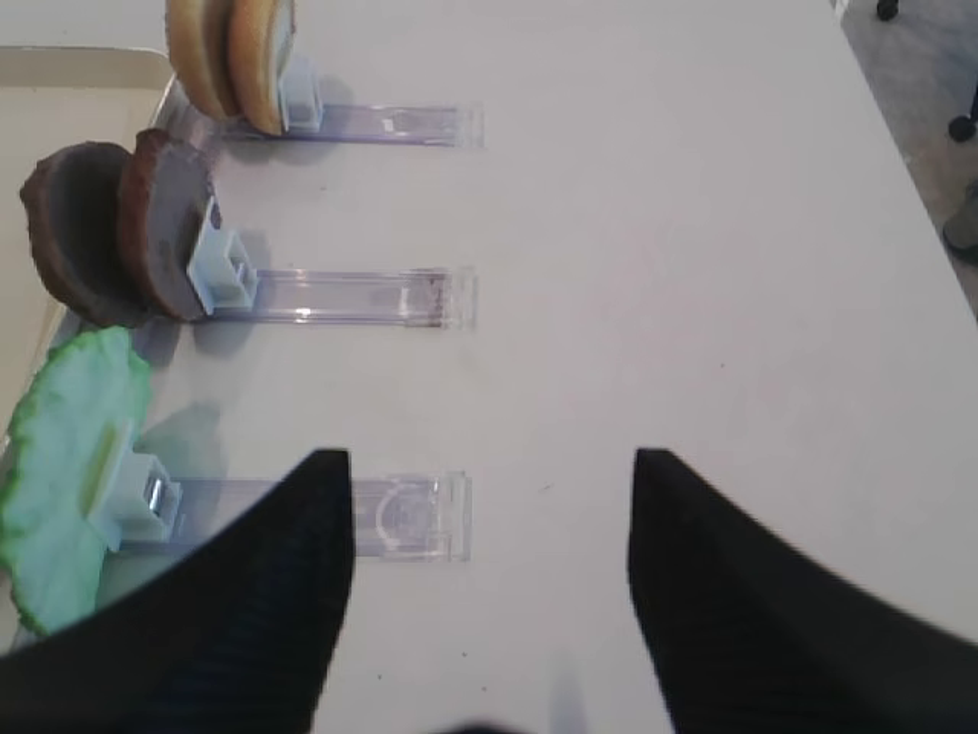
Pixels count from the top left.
Prompt: Are my finger tips less than 10 cm off from the meat patties near x=124, y=230?
Response: no

